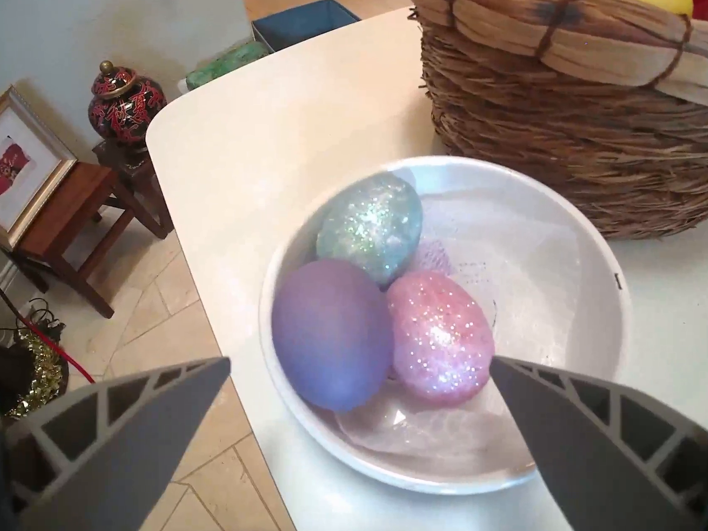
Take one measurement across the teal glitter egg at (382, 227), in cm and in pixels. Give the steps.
Physical size ~ 4.3 cm
Edge pixels: (327, 202), (418, 244)
Size in the image = sqrt((418 - 327)**2 + (244 - 202)**2) = 100 px
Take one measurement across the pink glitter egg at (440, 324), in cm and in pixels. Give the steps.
Physical size ~ 5.1 cm
Edge pixels: (436, 269), (447, 406)
Size in the image = sqrt((447 - 436)**2 + (406 - 269)**2) = 137 px
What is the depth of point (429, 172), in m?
0.189
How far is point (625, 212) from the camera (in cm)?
18.8
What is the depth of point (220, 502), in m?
0.819
